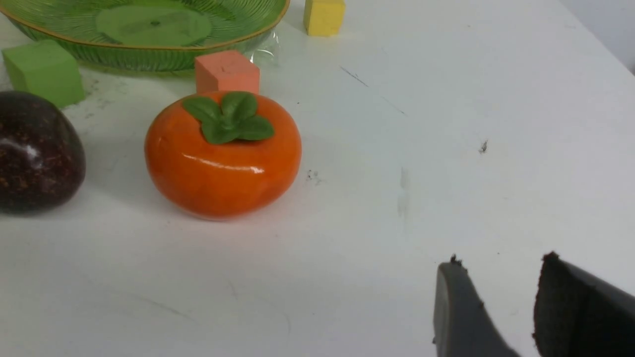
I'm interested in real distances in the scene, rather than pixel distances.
(1) How far apart, point to point, are the point at <41, 236> and the point at <54, 152>?
Solution: Looks like 4.9 centimeters.
(2) Work out how far the point at <613, 231> is from the camera's viewpoint.
Solution: The depth is 32.2 centimeters.
(3) What's the length of the vector from the point at <450, 208> to the point at <57, 290>?
Solution: Approximately 24.0 centimeters.
(4) Compute the depth of the point at <41, 236> in camera coordinates.
Solution: I'd say 24.6 centimeters.
(5) Between the point at <469, 91> and the point at <450, 208>, which is further from where the shot was taken?
Solution: The point at <469, 91> is further away.
(6) Estimate depth: the point at <479, 82>.
Solution: Maybe 45.2 centimeters.
(7) What's the distance between the point at <469, 91> and the point at <613, 231>?
Solution: Straight line: 18.1 centimeters.
